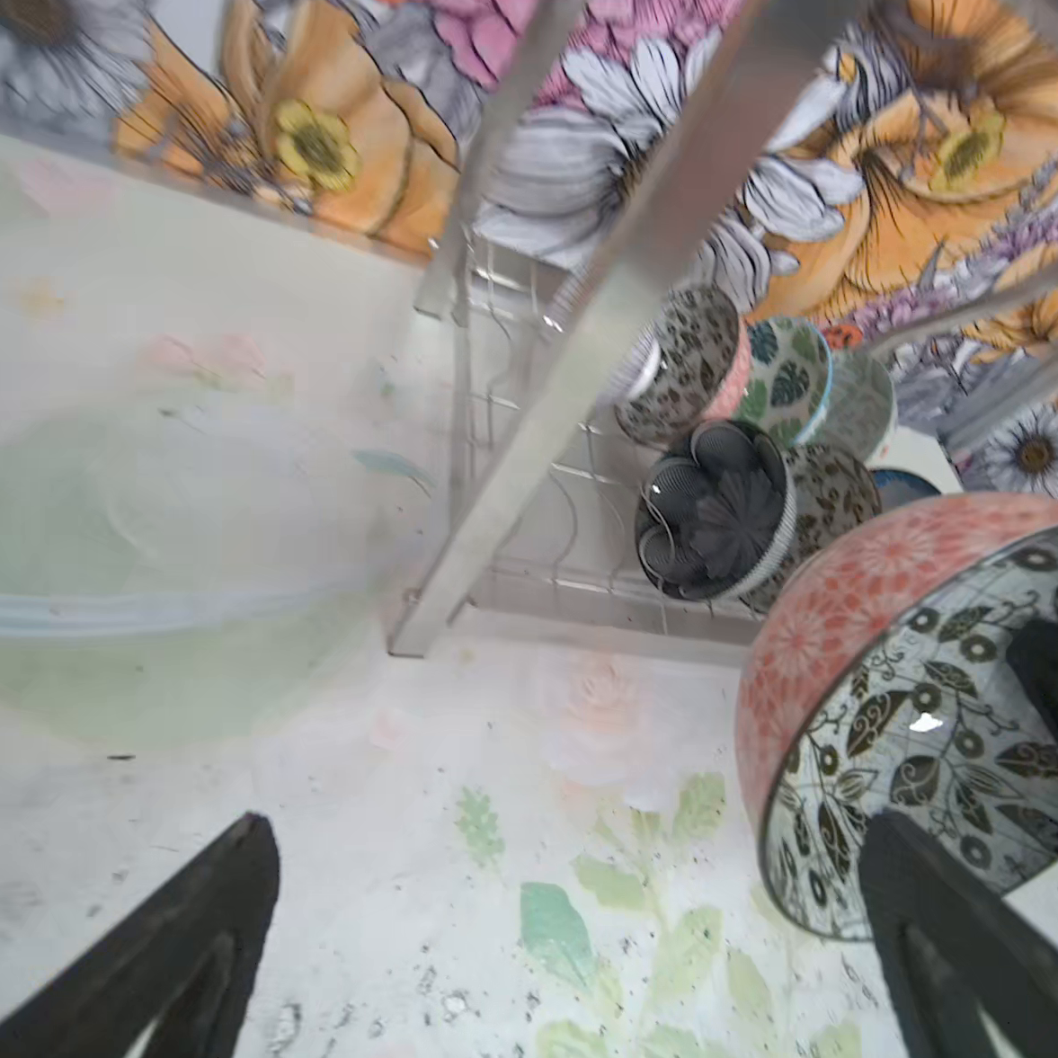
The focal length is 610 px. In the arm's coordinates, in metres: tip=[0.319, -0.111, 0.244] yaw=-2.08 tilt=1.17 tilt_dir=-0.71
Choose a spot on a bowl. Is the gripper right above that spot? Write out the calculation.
Bowl: at (939, 700)
Where the gripper would land: (332, 955)
Error right in the picture ≈ 0.135 m
Error up in the picture ≈ 0.051 m
Picture right, in the arm's axes = (cos(yaw), sin(yaw)) = (cos(-2.08), sin(-2.08)) = (-0.487, -0.873)
Picture up, in the arm's axes = (-sin(yaw), cos(yaw)) = (0.873, -0.487)
Move = error right × picture right + error up × picture up = 0.135 × (-0.487, -0.873) + 0.051 × (0.873, -0.487) = (-0.021, -0.143) m
Target = tip + move = (0.319, -0.111) + (-0.021, -0.143) = (0.298, -0.254) m
Distance to move = √((-0.021)² + (-0.143)²) = 0.145 m
Lined up (within 0.02 m)? 0.145 ≥ 0.02, so no
